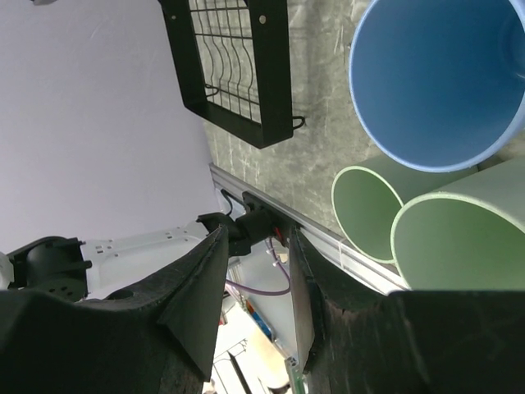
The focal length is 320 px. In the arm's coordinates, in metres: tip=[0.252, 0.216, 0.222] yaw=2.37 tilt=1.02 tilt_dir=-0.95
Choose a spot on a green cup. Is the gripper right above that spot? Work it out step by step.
Green cup: pixel (371, 190)
Going straight down, the gripper lands at: (509, 118)
Error right in the image: about -0.043 m
Error up in the image: about -0.066 m
Image right, in the arm's axes = (cos(yaw), sin(yaw)) = (cos(2.37), sin(2.37)) = (-0.717, 0.697)
Image up, in the arm's axes = (-sin(yaw), cos(yaw)) = (-0.697, -0.717)
Move = error right * image right + error up * image up = -0.043 * (-0.717, 0.697) + (-0.066) * (-0.697, -0.717) = (0.077, 0.017) m
Goal = tip + move = (0.252, 0.216) + (0.077, 0.017) = (0.329, 0.233) m
Distance to move = sqrt(0.077^2 + 0.017^2) = 0.079 m
Lined up (within 0.02 m)? 0.079 >= 0.02, so no
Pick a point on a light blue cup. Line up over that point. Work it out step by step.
Light blue cup: pixel (438, 65)
Going straight down, the gripper lands at: (509, 118)
Error right in the image: about -0.026 m
Error up in the image: about 0.043 m
Image right, in the arm's axes = (cos(yaw), sin(yaw)) = (cos(2.37), sin(2.37)) = (-0.717, 0.697)
Image up, in the arm's axes = (-sin(yaw), cos(yaw)) = (-0.697, -0.717)
Move = error right * image right + error up * image up = -0.026 * (-0.717, 0.697) + 0.043 * (-0.697, -0.717) = (-0.011, -0.049) m
Goal = tip + move = (0.252, 0.216) + (-0.011, -0.049) = (0.241, 0.167) m
Distance to move = sqrt((-0.011)^2 + (-0.049)^2) = 0.050 m
Lined up already (within 0.02 m)? 0.050 >= 0.02, so no
